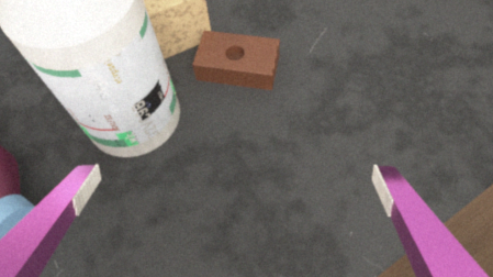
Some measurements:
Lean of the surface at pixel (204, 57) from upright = 90°
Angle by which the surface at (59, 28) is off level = 57°
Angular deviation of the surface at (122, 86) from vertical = 0°
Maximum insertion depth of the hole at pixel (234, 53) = 7 millimeters
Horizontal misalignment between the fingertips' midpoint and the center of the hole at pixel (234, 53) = 137 millimeters
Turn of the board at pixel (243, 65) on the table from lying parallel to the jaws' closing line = 10°
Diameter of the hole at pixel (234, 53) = 15 millimeters
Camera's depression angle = 61°
